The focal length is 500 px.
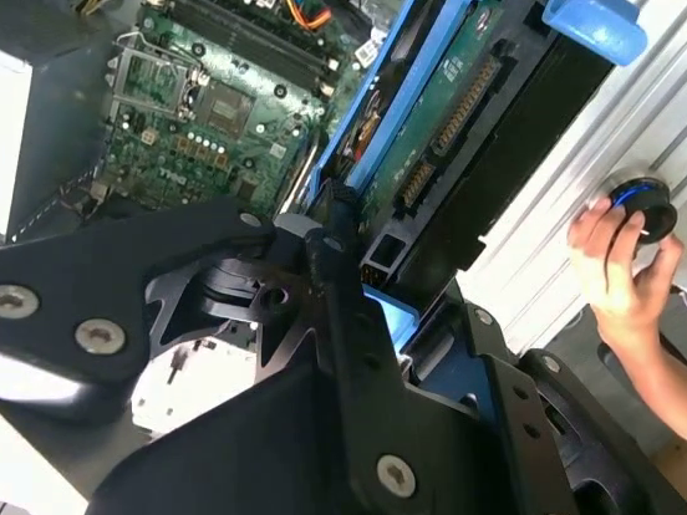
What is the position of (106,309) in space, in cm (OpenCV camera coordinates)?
(-3.4, 0.7, 7.1)

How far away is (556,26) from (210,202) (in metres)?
0.08

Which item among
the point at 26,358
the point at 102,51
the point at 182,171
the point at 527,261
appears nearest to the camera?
the point at 26,358

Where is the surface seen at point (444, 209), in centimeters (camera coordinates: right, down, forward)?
(2.4, -1.1, 11.8)

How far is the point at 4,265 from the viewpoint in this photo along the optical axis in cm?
7.0

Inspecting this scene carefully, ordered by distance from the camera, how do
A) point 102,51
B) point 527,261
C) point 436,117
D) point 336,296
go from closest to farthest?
point 336,296 < point 436,117 < point 102,51 < point 527,261

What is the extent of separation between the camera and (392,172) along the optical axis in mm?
129

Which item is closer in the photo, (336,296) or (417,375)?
(336,296)

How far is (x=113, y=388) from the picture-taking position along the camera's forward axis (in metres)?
0.06

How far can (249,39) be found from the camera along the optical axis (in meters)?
0.40

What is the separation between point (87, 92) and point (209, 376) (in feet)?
1.28

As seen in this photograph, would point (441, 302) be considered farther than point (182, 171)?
No

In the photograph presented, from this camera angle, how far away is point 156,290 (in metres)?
0.09

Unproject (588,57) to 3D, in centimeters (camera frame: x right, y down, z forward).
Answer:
(5.0, -4.0, 9.9)

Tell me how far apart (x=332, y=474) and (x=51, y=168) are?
1.303 ft

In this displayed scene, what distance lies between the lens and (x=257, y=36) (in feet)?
1.31

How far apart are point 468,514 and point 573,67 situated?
0.284 feet

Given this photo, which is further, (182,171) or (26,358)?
(182,171)

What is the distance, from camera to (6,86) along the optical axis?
29.5 cm

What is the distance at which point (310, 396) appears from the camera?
0.259ft

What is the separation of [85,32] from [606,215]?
0.47 m

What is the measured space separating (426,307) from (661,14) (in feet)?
1.41

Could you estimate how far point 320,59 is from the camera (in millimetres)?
409
